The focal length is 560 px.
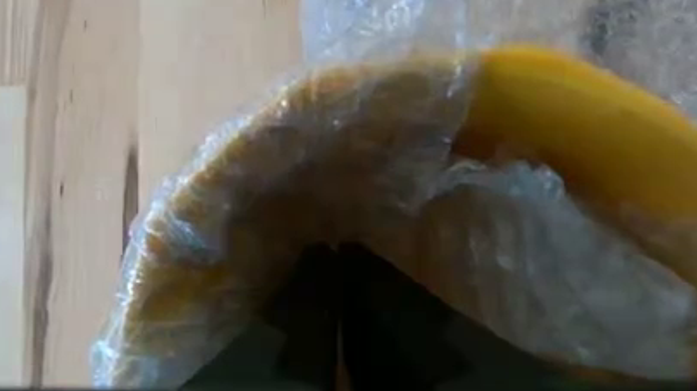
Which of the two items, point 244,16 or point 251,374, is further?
point 244,16

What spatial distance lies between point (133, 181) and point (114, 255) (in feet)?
0.08

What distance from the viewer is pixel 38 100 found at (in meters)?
0.18

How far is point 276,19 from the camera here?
0.540ft

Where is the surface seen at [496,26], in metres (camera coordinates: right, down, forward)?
(0.040, -0.046, 0.156)

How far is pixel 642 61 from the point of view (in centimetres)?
15.2

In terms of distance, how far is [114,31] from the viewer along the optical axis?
0.17 m

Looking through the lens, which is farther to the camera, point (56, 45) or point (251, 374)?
point (56, 45)

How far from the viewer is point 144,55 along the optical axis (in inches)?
6.71

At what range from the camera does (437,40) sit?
155 mm

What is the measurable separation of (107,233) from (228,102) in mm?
58

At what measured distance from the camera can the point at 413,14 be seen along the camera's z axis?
15.6cm

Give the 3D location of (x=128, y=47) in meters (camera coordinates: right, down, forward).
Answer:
(-0.071, -0.048, 0.171)

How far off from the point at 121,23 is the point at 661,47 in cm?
15.5

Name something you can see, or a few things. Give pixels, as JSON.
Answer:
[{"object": "wrapped mug", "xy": [565, 162]}]

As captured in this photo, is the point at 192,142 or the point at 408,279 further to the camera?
the point at 192,142

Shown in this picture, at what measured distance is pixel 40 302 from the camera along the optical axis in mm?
176

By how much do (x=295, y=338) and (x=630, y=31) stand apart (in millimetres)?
130
